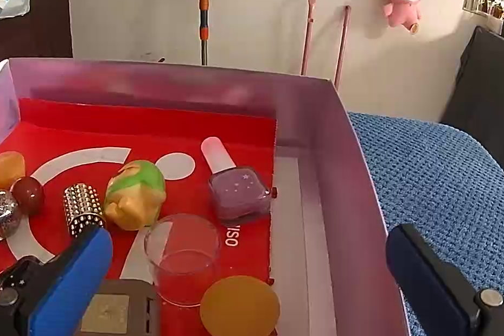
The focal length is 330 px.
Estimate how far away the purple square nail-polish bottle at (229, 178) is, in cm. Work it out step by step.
True span ≈ 3.2 cm
Edges: (209, 183), (255, 173)
Span in the image = √((255 - 209)² + (183 - 173)²) = 47 px
Distance from the camera = focal length × true span / span in the image = 330 × 3.2 / 47 = 22.5 cm
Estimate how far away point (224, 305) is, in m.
0.141
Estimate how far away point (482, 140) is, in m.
1.137
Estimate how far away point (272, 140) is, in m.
0.276
